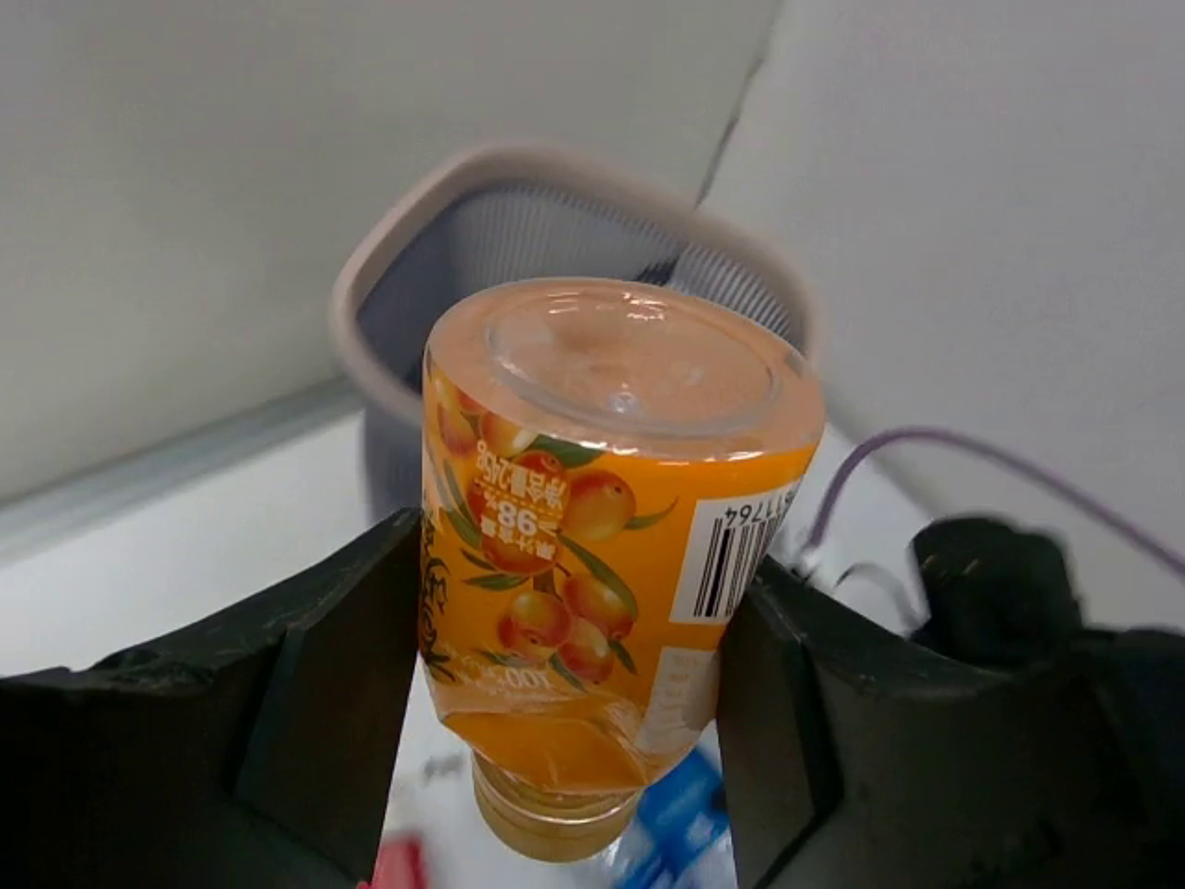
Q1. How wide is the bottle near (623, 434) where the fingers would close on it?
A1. Probably around 0.051 meters.

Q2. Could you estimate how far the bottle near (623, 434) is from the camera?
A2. It's about 0.090 meters away.

